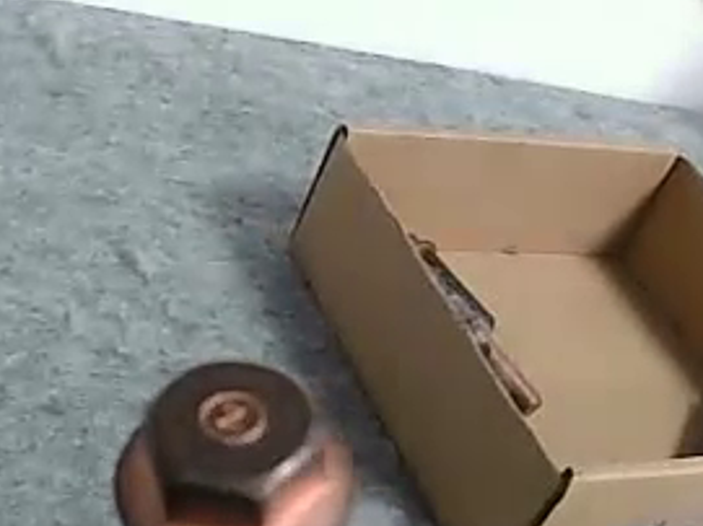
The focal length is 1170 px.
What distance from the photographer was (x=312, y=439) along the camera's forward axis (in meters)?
0.10

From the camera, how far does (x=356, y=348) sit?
1.234ft

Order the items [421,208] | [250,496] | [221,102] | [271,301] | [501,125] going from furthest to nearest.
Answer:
[501,125] → [221,102] → [421,208] → [271,301] → [250,496]

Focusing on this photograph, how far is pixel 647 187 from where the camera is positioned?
471 mm

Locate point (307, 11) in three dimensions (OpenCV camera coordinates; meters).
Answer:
(-0.020, -0.111, 0.538)

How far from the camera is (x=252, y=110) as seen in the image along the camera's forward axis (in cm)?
48.1

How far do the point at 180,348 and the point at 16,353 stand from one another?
0.167ft

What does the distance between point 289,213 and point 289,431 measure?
332mm

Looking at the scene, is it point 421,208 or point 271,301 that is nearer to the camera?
point 271,301

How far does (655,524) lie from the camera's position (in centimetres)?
32.5

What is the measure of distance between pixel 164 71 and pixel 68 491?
0.23 metres

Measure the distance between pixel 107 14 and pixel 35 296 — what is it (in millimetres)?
190

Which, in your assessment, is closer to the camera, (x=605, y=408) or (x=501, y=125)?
(x=605, y=408)

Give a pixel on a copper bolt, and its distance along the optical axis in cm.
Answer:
[232,467], 10.0 cm

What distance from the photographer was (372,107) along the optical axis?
0.52m

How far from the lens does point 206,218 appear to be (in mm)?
412

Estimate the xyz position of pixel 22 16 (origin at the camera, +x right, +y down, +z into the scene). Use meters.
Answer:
(-0.131, -0.097, 0.470)

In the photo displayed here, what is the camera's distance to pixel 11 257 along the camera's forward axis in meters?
0.36
